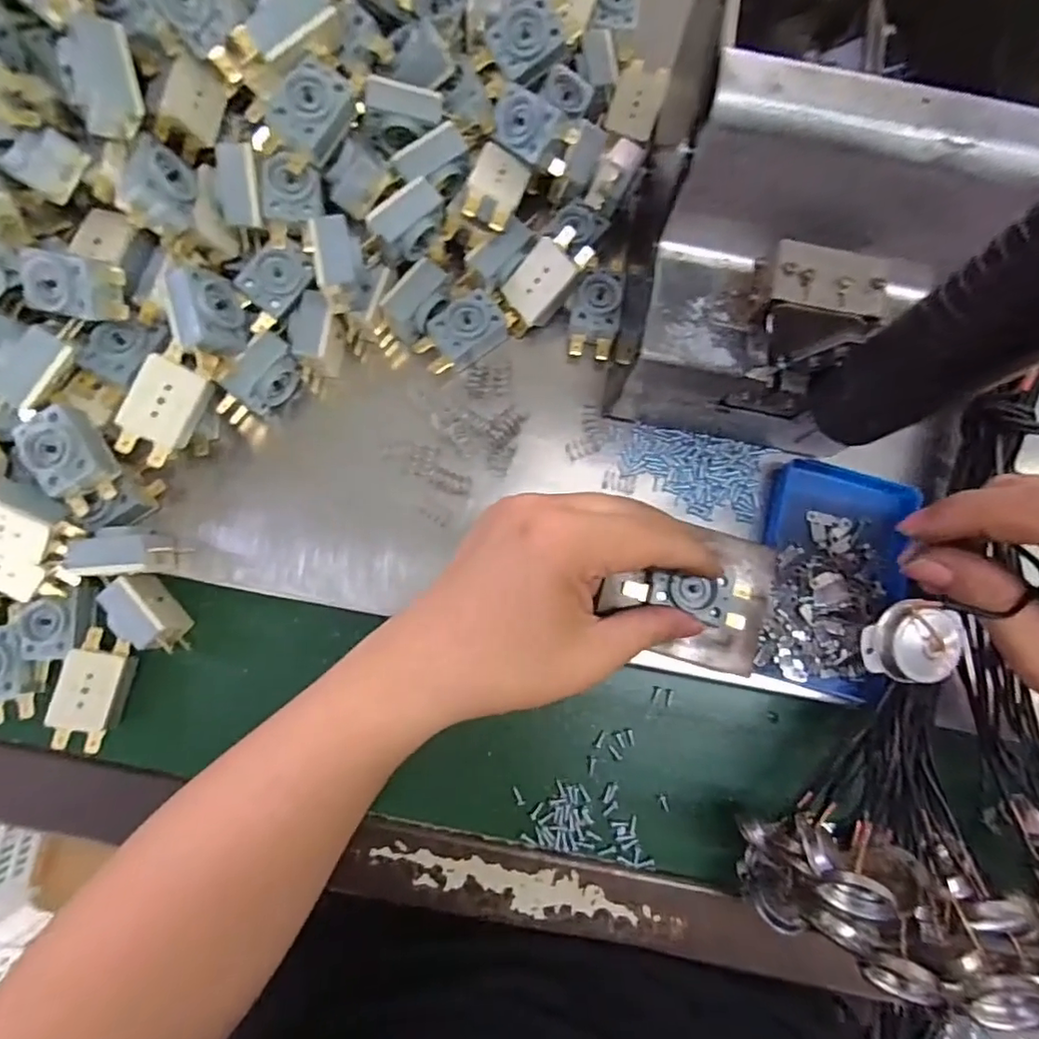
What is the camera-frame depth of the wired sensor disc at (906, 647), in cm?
18.4
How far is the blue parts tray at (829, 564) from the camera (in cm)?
29.7
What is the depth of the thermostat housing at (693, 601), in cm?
27.1
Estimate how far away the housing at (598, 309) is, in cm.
31.5
